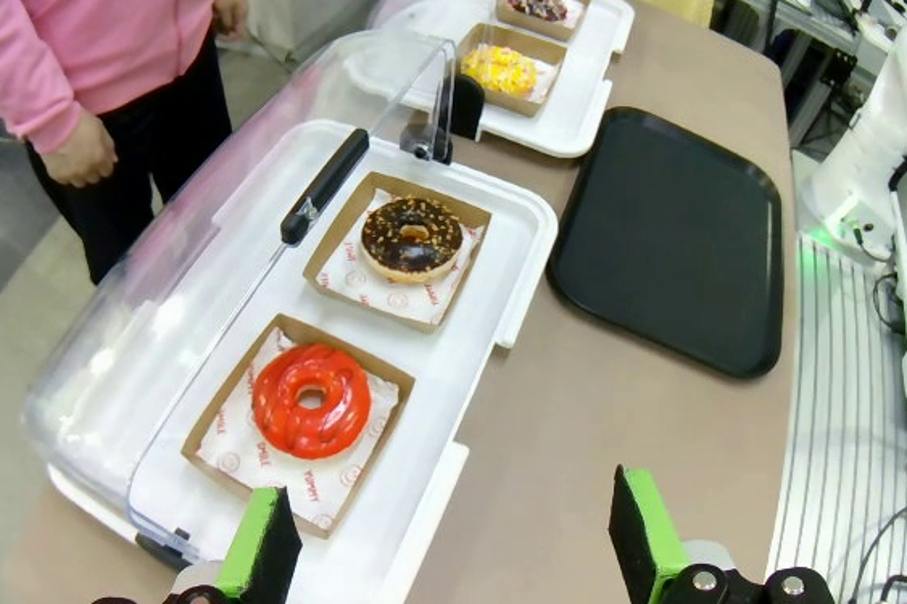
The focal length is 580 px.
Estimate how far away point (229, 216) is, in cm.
34.2
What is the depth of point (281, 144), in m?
0.387
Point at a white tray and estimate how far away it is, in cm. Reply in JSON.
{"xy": [563, 129], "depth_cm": 66.4}
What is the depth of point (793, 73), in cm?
147.0
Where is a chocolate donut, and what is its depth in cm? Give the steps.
Position in the image: (413, 234)
Edge pixels: (361, 235), (461, 243)
Size in the image = sqrt((461 - 361)^2 + (243 - 235)^2) = 100 px
True size: about 9.2 cm
Distance = focal length * true size / size in the image = 580 * 9.2 / 100 = 53.4 cm
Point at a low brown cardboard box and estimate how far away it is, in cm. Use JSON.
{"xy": [538, 49], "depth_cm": 73.3}
